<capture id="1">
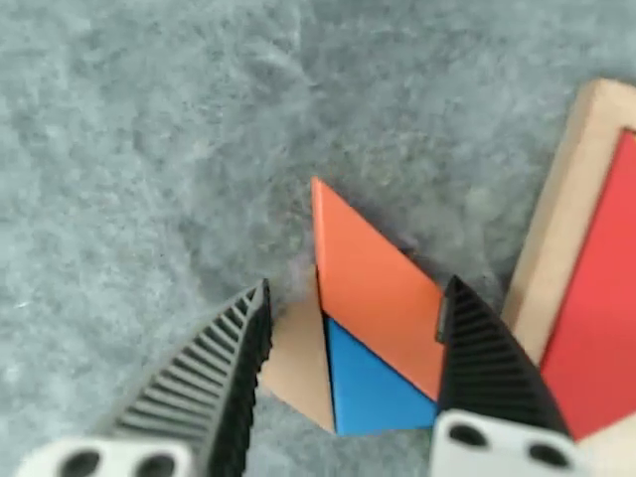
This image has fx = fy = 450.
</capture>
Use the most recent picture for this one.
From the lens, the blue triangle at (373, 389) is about 0.13 m away.
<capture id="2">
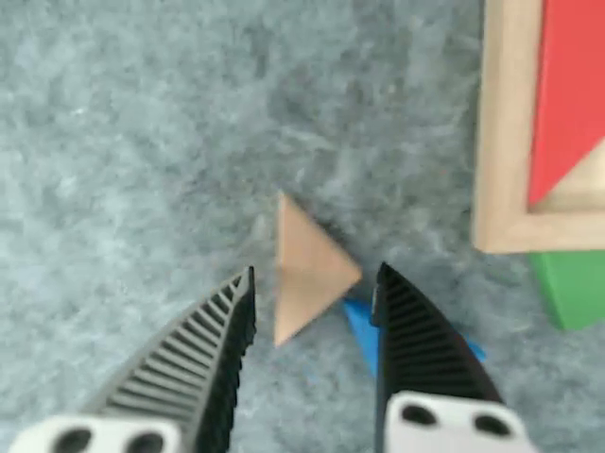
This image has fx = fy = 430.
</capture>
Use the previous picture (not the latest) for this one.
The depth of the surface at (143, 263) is 0.13 m.
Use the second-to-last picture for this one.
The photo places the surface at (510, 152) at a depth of 0.12 m.
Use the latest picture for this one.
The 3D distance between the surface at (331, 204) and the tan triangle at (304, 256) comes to 0.02 m.
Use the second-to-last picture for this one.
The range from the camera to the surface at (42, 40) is 0.12 m.
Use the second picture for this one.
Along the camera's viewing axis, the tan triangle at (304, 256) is 0.12 m out.
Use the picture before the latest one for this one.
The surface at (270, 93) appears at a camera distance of 0.12 m.
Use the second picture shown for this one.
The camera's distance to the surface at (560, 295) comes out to 0.13 m.
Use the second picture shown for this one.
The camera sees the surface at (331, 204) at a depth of 0.13 m.
